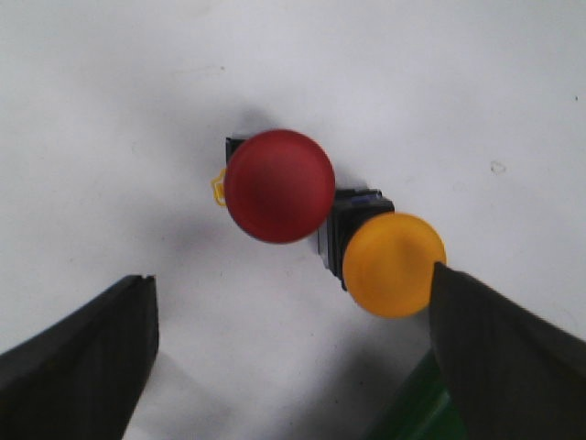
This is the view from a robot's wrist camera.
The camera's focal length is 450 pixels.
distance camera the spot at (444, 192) 24.1cm
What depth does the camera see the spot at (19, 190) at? 21.0cm
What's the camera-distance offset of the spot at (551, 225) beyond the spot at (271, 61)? 3.7cm
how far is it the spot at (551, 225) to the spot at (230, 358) 19.2cm
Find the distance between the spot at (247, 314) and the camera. 23.6cm
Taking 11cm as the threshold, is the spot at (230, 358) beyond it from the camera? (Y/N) Y
